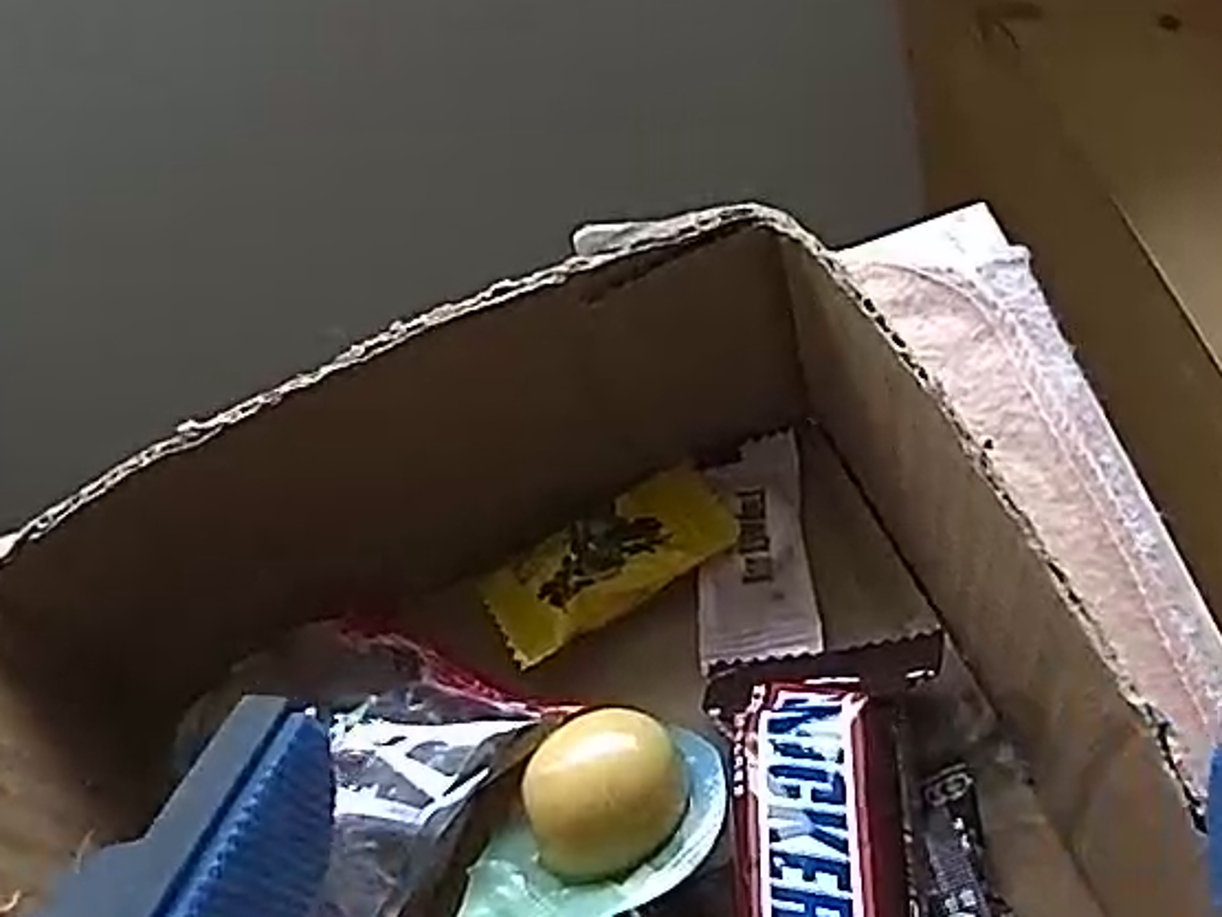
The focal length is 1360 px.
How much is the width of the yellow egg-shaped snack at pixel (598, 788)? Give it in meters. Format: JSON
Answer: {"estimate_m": 0.027}
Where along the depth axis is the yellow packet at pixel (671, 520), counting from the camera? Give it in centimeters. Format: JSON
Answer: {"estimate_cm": 25.6}
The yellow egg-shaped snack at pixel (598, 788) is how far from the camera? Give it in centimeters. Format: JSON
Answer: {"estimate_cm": 21.0}
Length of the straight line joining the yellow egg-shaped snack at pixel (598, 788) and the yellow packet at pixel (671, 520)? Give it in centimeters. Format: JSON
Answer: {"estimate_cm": 6.0}
